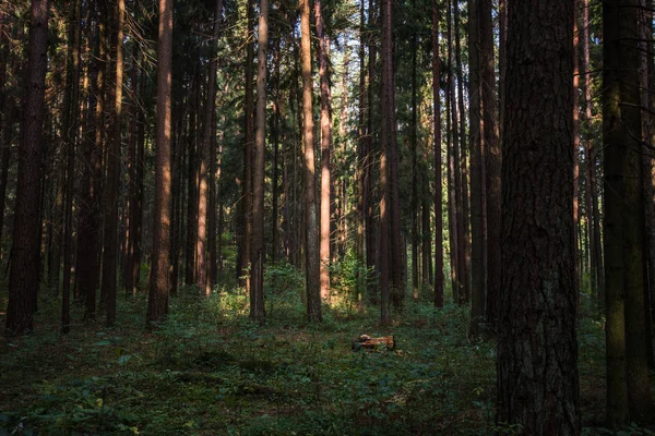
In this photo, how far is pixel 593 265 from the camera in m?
30.0

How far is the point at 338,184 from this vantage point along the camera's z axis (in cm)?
4106

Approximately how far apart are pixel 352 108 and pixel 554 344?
97.0 feet

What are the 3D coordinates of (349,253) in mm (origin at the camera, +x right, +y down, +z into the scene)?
(1078, 1710, 20906)

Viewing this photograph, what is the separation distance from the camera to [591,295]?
24656mm

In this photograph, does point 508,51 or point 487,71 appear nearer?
point 508,51

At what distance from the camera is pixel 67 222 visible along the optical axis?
11273mm

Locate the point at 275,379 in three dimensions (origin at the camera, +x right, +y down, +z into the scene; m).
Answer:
(-0.92, 2.87, 7.69)

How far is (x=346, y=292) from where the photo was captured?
19875mm

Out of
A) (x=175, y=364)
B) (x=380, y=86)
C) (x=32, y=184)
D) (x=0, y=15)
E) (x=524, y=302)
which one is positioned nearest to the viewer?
(x=524, y=302)

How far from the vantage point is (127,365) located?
8320 mm

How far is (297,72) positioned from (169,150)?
375 inches

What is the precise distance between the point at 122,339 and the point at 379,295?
12938 mm

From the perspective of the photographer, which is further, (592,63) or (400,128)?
(400,128)

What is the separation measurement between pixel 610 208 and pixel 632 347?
1.74 meters

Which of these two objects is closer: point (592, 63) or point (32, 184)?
point (32, 184)

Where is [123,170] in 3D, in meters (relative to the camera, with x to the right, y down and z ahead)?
(-15.97, -3.72, 34.03)

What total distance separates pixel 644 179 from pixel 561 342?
436 centimetres

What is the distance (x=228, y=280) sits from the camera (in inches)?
1273

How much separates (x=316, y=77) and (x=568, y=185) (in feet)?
78.8

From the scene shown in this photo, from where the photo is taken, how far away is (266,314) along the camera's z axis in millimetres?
16094

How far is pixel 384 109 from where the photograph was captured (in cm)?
1569

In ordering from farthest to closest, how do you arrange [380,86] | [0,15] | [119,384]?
[380,86]
[0,15]
[119,384]
